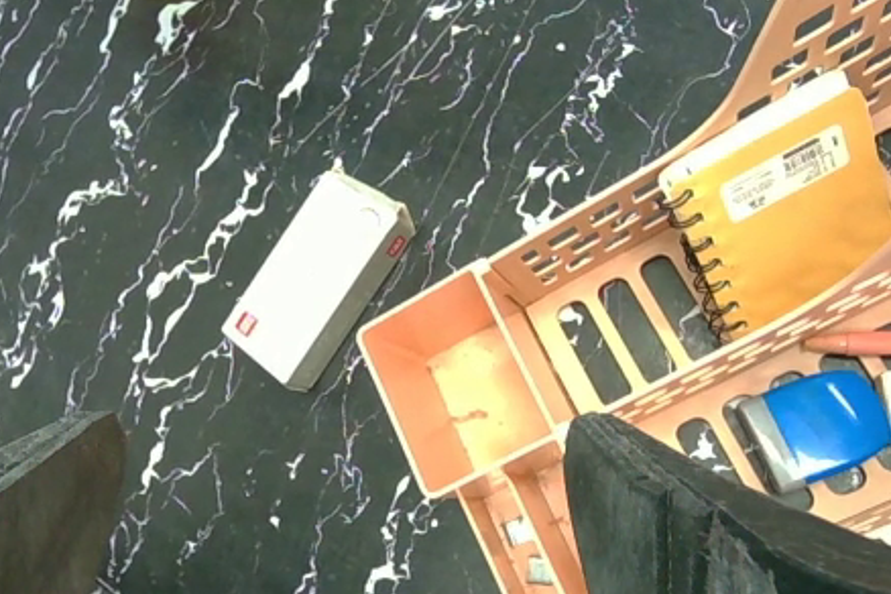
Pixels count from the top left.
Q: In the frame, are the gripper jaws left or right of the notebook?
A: Left.
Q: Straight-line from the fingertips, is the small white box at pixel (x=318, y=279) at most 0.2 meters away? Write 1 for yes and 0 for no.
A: 0
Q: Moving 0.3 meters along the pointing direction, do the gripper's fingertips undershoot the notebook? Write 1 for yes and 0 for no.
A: 0
